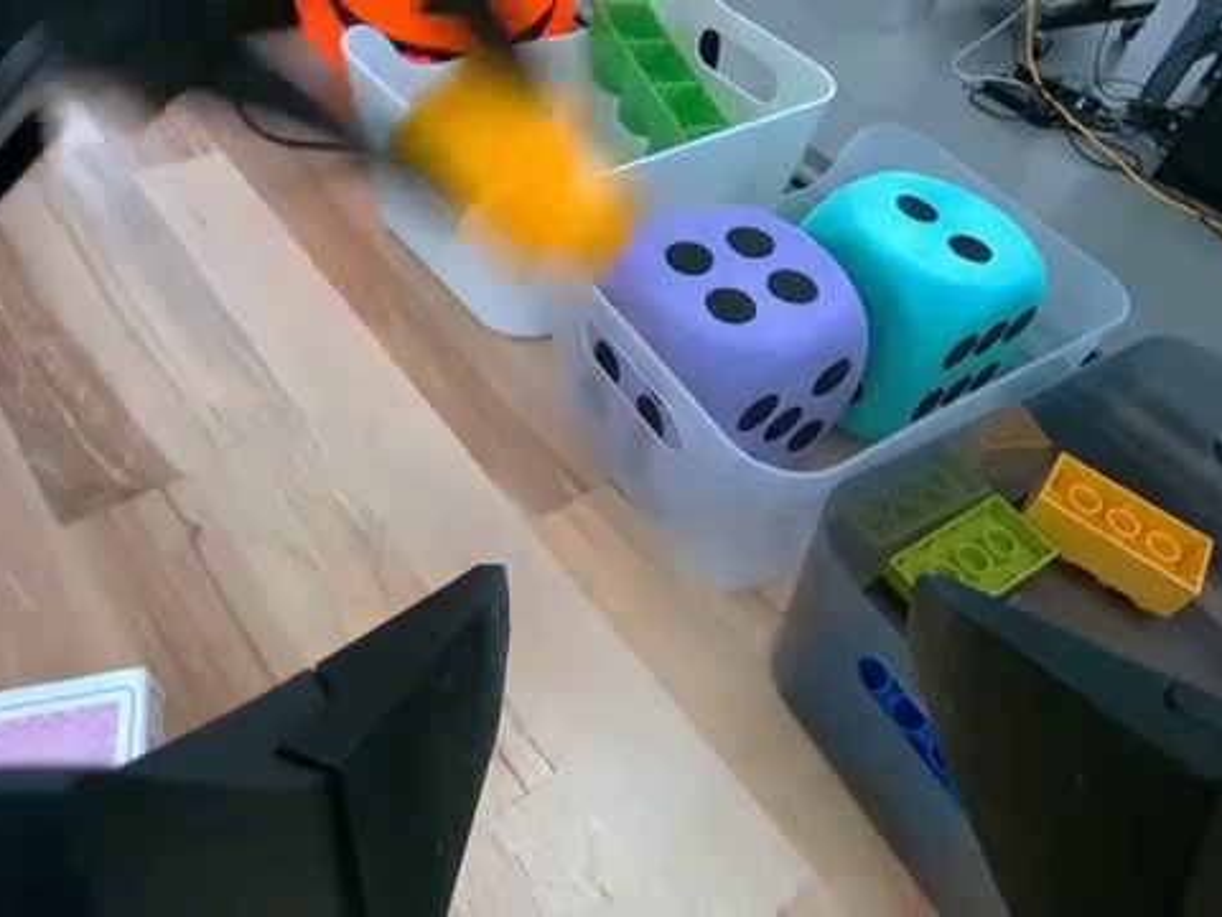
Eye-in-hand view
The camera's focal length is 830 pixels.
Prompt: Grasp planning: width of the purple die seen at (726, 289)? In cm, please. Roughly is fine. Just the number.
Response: 9

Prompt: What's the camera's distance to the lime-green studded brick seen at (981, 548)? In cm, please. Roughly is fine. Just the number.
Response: 31

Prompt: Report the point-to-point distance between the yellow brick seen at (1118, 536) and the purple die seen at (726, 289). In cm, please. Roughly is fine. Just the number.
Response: 18

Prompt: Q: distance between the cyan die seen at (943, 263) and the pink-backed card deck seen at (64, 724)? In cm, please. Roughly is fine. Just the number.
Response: 31

